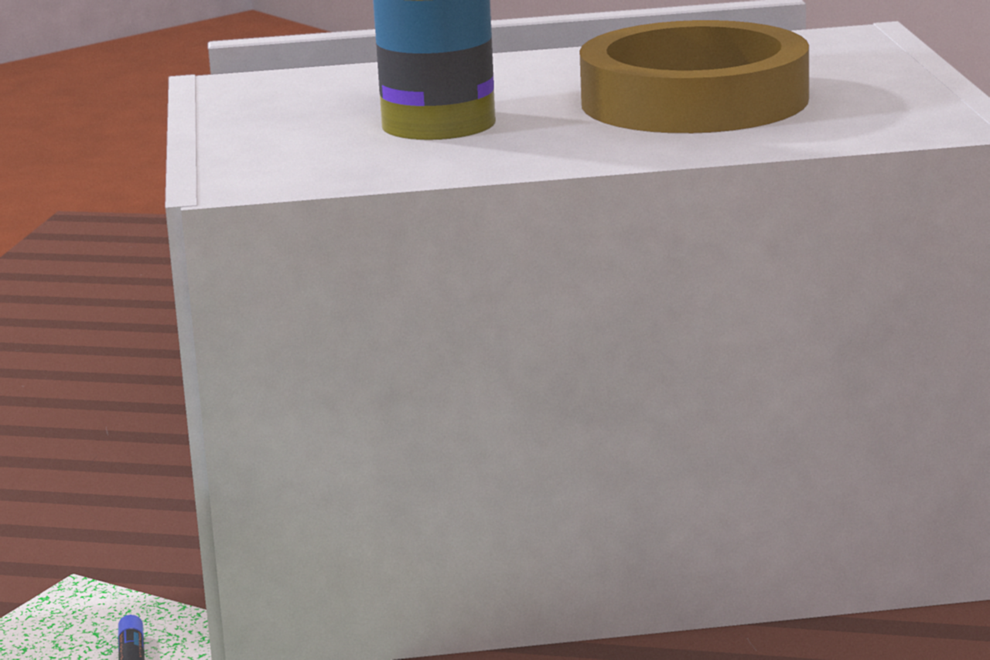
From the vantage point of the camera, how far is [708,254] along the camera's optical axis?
963 mm

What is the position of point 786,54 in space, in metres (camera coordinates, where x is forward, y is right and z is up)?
(1.014, 0.125, 0.118)

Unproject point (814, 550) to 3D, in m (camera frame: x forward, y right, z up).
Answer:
(1.017, 0.137, -0.095)

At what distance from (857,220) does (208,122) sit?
0.947 feet

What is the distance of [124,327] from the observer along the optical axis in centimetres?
140.3

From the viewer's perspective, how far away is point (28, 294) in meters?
1.464

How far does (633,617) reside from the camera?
40.06 inches

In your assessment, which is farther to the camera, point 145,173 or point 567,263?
point 145,173

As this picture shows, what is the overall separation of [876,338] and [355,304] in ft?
0.713

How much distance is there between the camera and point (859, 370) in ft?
3.245

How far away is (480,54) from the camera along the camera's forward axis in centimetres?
100.0

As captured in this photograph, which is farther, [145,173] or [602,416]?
[145,173]

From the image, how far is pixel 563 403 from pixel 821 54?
0.779 ft

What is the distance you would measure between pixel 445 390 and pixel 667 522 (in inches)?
4.49

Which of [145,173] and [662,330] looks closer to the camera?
[662,330]

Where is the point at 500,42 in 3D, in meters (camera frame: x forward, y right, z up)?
(1.249, 0.003, 0.151)

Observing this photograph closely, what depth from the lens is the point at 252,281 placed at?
0.943m

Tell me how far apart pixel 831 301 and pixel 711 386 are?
6.1 centimetres

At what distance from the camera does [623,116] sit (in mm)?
1004

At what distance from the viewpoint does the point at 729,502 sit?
1.003m

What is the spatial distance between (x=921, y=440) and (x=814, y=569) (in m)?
0.073
